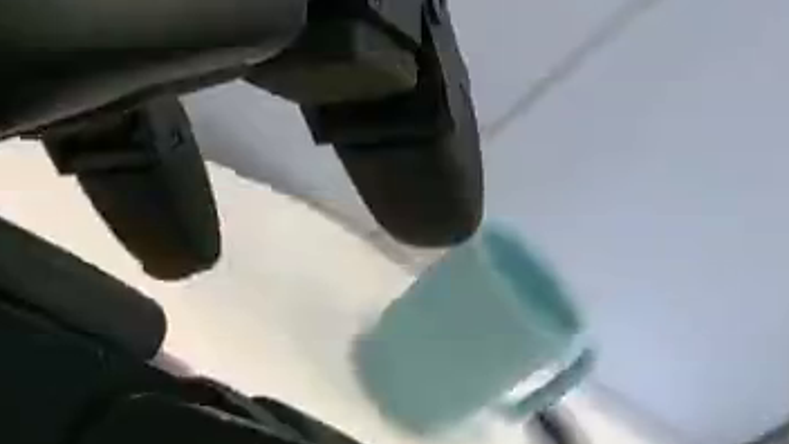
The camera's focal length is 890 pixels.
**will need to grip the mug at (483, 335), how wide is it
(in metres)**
0.113 m

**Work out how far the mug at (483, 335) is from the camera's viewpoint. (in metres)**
0.419 m

